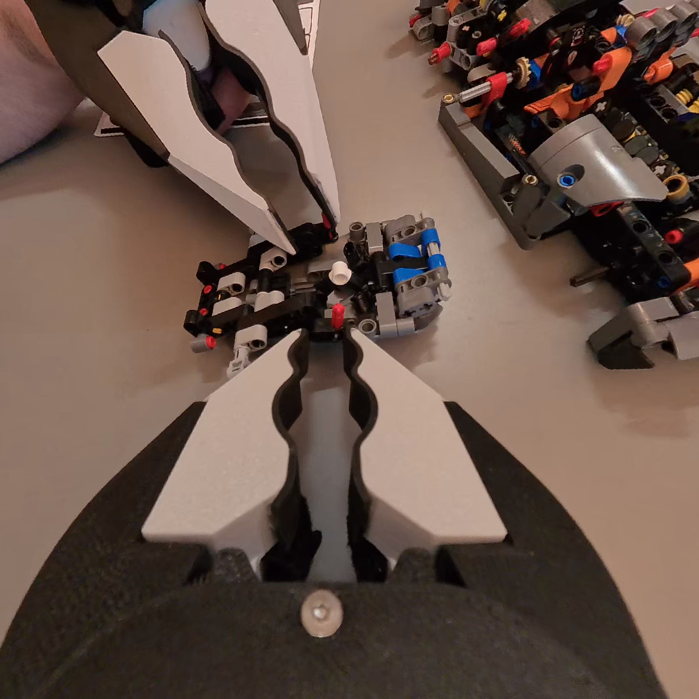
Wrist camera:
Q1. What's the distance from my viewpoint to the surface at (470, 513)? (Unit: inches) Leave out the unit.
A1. 2.6

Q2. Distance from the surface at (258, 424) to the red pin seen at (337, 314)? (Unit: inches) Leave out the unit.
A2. 2.8

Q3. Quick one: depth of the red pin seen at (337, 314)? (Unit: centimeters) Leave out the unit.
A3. 14.5

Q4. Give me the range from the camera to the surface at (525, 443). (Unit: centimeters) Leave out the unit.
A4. 15.6

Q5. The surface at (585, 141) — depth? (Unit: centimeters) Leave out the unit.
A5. 15.0

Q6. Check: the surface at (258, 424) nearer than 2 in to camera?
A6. No

